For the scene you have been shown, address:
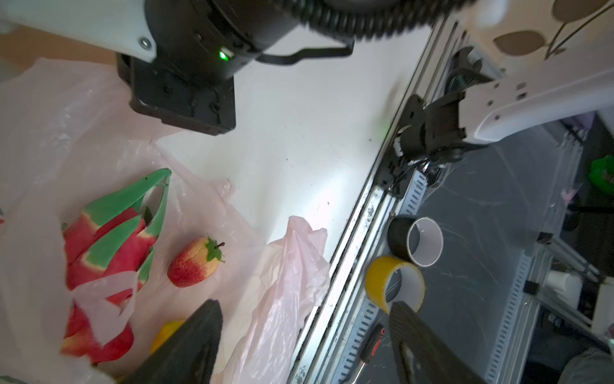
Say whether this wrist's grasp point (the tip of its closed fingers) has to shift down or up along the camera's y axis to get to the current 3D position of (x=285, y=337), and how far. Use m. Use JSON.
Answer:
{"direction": "down", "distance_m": 0.042}

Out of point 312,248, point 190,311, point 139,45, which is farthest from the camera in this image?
point 190,311

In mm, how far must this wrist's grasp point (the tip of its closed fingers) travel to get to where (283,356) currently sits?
78

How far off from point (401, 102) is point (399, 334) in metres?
0.460

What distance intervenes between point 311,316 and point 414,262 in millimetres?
201

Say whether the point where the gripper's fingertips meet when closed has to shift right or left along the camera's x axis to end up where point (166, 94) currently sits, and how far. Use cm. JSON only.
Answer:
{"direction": "left", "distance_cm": 8.0}

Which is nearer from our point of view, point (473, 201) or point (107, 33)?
point (107, 33)

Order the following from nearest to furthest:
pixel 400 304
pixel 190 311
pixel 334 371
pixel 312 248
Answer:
pixel 400 304, pixel 312 248, pixel 190 311, pixel 334 371

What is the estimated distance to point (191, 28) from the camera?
0.109 m

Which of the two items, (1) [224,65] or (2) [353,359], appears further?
(2) [353,359]

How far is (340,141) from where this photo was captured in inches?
15.68

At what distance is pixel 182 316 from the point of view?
1.013 feet

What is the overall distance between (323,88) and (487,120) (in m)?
0.248

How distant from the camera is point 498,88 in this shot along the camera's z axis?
0.826 ft

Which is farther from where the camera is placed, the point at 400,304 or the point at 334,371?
the point at 334,371

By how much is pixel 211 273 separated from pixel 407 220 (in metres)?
0.333

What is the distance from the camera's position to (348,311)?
389mm

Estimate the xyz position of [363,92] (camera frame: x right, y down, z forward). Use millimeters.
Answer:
(113, -186, 418)

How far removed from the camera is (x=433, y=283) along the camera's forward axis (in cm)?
45.7

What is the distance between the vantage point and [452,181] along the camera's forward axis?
483mm

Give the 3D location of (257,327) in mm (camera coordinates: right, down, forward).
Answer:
(-32, 82, 145)

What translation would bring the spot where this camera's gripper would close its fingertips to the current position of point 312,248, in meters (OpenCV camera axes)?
(0.007, -0.010, 0.084)

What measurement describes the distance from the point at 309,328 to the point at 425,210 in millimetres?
319

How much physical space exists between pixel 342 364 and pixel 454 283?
0.974 feet

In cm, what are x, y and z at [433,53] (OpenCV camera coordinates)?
(28.0, -29.2, 47.4)

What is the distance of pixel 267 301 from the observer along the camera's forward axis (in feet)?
0.499

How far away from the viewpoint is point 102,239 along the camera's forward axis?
0.224m
